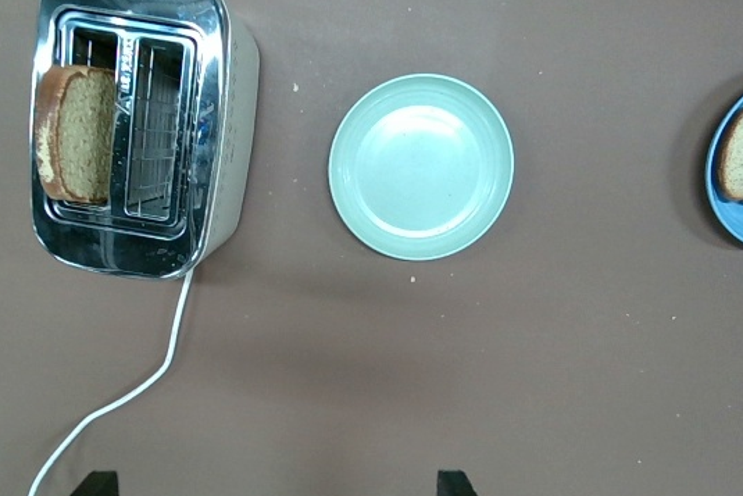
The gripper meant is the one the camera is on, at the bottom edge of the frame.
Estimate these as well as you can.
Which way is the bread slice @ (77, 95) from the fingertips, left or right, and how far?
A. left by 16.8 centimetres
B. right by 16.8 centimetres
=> A
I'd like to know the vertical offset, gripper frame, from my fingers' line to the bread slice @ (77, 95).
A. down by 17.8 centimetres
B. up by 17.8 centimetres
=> B
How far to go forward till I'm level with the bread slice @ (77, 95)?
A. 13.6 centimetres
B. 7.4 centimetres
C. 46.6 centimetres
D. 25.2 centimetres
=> D
